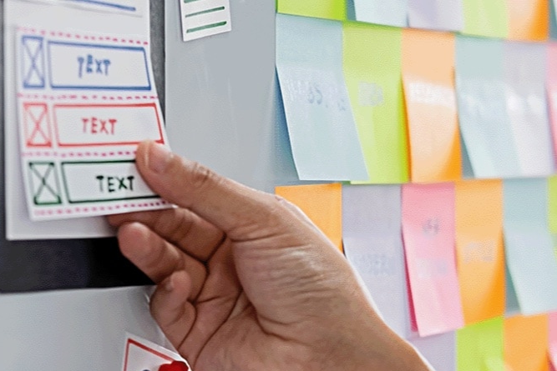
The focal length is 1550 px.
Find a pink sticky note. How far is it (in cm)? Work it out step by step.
Position in the image: (431, 257)
Edge pixels: (424, 185), (439, 332)
Size in the image = √((439 − 424)² + (332 − 185)²) = 148 px
True size ≈ 7.5 cm
Depth = focal length × true size / size in the image = 1550 × 7.5 / 148 = 78.5 cm
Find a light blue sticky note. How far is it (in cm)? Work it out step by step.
Position in the image: (316, 99)
Edge pixels: (298, 16), (335, 179)
Size in the image = √((335 − 298)² + (179 − 16)²) = 167 px
True size ≈ 7.6 cm
Depth = focal length × true size / size in the image = 1550 × 7.6 / 167 = 70.5 cm
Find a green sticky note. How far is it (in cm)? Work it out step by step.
Position in the image: (378, 98)
Edge pixels: (367, 25), (390, 182)
Size in the image = √((390 − 367)² + (182 − 25)²) = 159 px
True size ≈ 7.7 cm
Depth = focal length × true size / size in the image = 1550 × 7.7 / 159 = 75.1 cm
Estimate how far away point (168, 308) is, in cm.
61.9
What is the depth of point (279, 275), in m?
0.62
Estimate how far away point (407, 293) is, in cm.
77.6
